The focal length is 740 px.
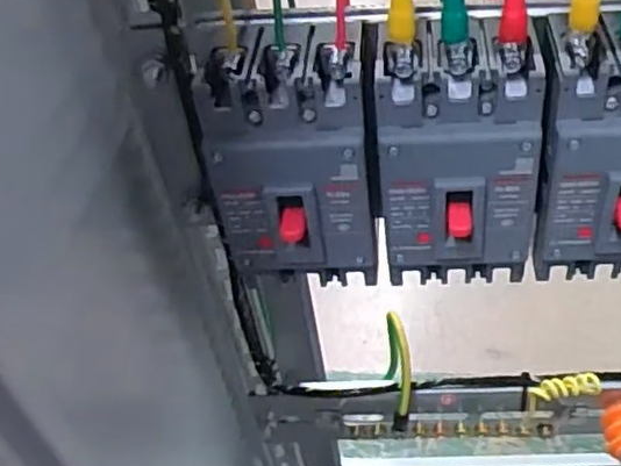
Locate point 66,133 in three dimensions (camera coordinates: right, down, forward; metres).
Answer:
(-0.112, -0.046, 0.365)

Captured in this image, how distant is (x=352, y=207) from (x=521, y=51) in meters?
0.109

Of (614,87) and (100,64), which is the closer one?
(614,87)

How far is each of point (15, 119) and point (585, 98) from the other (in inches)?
9.50

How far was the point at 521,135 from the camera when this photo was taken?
13.13 inches

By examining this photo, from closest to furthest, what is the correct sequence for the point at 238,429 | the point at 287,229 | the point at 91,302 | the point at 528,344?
the point at 287,229 → the point at 91,302 → the point at 238,429 → the point at 528,344

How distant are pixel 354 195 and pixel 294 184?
3.0 cm

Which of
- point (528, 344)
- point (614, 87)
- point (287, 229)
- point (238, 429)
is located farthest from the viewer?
point (528, 344)

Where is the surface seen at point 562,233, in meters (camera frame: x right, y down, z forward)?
(0.128, 0.000, 0.366)

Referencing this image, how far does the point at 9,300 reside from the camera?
306mm

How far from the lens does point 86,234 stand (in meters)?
0.387

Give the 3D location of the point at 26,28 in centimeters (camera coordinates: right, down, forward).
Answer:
(-12.0, -8.7, 34.0)

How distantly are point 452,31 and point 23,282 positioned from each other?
21.5 centimetres

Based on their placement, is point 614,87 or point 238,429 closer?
point 614,87

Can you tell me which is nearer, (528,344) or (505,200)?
(505,200)

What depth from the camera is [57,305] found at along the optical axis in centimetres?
35.7

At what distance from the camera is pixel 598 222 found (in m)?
0.353

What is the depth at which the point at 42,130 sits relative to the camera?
0.342 m

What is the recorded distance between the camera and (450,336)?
3.819 feet

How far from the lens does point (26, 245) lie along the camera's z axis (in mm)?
322

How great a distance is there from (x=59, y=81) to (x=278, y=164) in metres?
0.107

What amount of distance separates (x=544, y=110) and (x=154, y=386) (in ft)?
0.972

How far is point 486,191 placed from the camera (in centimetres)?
34.7
